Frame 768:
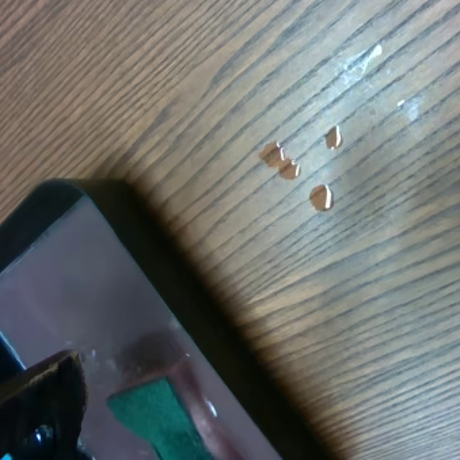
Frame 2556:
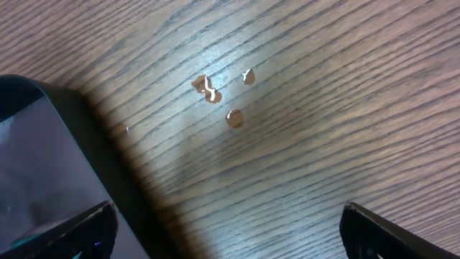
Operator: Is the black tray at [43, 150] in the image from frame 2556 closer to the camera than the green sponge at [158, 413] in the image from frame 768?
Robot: yes
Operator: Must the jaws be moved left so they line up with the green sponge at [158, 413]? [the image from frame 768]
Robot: yes
